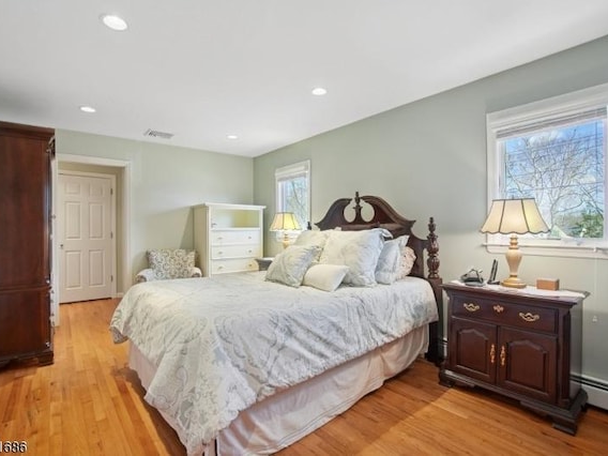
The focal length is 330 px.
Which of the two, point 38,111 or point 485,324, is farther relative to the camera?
point 38,111

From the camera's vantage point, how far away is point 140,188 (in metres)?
4.94

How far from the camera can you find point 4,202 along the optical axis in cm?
280

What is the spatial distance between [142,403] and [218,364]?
1192 millimetres

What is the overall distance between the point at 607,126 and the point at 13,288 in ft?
15.3

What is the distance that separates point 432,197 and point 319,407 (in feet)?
6.99

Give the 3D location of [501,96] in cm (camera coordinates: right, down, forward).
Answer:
(162, -107, 267)

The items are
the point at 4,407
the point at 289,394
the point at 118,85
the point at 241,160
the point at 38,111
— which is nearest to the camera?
the point at 289,394

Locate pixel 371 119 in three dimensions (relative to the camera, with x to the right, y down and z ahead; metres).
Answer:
(0.77, -1.23, 3.74)

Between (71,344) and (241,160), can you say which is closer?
(71,344)

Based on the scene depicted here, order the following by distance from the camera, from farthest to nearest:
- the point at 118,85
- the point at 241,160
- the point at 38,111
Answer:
the point at 241,160
the point at 38,111
the point at 118,85

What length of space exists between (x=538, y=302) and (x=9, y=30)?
12.3 feet

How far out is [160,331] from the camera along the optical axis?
1921 mm

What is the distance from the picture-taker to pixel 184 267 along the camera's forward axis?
4941mm

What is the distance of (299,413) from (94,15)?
2636mm

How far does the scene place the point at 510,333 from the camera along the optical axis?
7.11ft

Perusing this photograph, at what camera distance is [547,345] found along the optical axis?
2.00 m

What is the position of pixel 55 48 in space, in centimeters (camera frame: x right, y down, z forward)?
(-174, -126, 236)

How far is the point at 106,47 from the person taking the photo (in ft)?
7.68

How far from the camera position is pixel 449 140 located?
9.94ft

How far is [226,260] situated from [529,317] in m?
3.95

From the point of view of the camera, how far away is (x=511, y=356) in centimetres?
216

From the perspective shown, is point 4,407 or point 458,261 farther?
point 458,261
